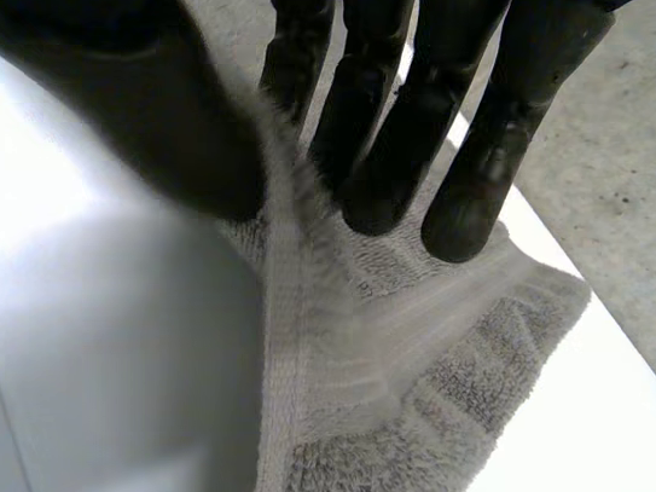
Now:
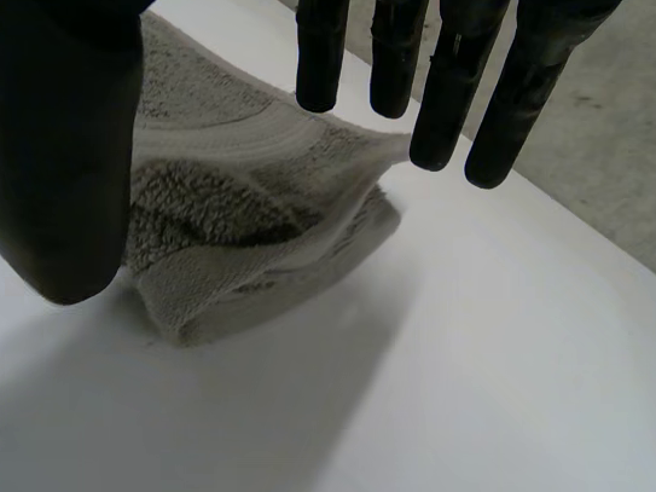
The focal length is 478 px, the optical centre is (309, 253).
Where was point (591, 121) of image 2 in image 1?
out of view
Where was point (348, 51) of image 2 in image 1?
[520, 192]
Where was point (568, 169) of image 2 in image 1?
out of view
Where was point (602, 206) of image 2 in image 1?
out of view
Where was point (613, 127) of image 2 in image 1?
out of view
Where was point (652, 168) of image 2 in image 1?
out of view
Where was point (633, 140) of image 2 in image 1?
out of view
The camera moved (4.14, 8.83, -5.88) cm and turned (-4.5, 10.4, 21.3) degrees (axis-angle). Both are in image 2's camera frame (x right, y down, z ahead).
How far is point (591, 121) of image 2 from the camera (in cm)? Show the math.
Match in image 1: out of view, so can't triangulate
Depth ~ 54.9 cm
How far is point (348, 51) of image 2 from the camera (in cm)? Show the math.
Match in image 1: (520, 192)
Lens distortion: small
With the camera's turn undone = (520, 192) rotated by (4.5, -10.4, -21.3) degrees = (387, 104)
Disparity in y = 104 - 51 = 53 px
Pixels from centre = 104 - 253 = -149 px
Depth = (focal length * move down - pixels from centre * move ahead) / disparity = (478 * 8.83 - (-149) * (-5.88)) / 53 = (4220.74 - 876.12) / 53 = 3344.62 / 53 = 63.1 cm
